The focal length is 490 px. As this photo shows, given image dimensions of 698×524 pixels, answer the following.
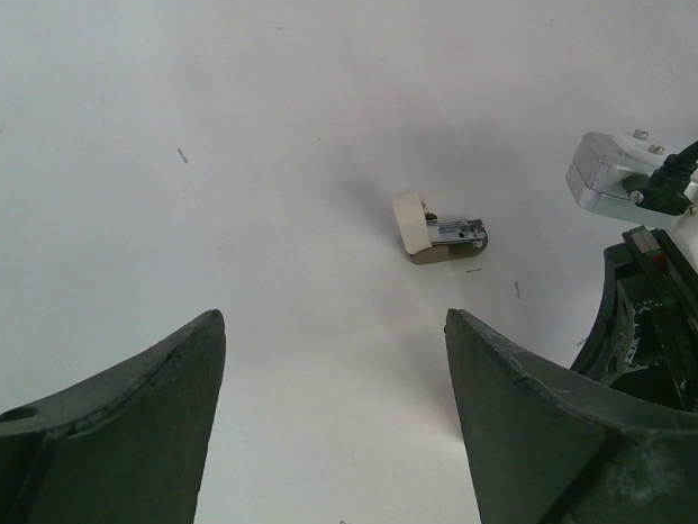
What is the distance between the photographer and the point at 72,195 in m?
0.296

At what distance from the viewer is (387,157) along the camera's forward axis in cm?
36.8

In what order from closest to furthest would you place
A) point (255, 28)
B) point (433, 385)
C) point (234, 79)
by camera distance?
point (433, 385)
point (234, 79)
point (255, 28)

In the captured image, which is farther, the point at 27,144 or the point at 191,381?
the point at 27,144

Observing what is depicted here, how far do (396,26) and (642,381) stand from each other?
0.351m

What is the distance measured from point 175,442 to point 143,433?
1.8 cm

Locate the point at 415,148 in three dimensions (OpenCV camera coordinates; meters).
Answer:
(0.051, -0.088, 0.379)

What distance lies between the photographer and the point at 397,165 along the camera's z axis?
0.367 m

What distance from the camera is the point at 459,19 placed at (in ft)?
1.511

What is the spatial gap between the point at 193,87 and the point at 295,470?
271 mm

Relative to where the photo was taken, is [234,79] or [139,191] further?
[234,79]

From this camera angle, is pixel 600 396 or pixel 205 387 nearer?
pixel 600 396

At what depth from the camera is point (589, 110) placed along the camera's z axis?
0.450 metres

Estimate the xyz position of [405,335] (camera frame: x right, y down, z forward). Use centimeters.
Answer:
(3.6, 4.7, 31.1)

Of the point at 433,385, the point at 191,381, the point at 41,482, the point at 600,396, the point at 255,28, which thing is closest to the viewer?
the point at 41,482

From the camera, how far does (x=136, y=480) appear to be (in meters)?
0.083

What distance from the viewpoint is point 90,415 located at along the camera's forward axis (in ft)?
0.237

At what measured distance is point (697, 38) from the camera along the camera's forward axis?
0.550 meters

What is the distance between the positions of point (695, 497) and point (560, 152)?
0.412 m

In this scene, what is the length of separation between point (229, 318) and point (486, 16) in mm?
388

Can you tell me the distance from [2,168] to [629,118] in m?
0.513

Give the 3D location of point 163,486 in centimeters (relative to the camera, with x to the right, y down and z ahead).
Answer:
(-3.7, 4.5, 9.5)

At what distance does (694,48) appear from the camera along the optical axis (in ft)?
1.769
